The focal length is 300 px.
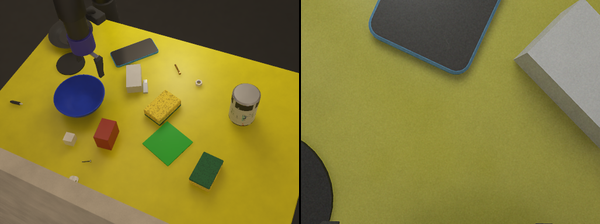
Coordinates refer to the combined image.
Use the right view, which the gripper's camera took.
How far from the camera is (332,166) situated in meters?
0.21

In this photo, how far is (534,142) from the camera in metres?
0.21

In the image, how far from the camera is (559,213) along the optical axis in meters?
0.22

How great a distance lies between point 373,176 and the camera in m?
0.21

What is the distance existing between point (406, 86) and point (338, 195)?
0.09 m

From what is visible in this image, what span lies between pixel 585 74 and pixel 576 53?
14 millimetres

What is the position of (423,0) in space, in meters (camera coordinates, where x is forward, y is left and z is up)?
(0.198, 0.018, 0.074)

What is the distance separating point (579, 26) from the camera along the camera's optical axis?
0.601 feet

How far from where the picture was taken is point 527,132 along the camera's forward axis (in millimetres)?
214

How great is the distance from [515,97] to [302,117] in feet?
0.49

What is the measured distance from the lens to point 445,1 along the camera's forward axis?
199 millimetres

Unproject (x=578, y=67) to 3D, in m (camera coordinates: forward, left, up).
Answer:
(0.184, -0.076, 0.026)

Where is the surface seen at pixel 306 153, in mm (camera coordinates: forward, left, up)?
(201, 98, -29)

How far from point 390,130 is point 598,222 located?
161 millimetres

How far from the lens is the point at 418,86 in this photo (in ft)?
0.68

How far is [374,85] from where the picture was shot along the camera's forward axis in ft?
0.68
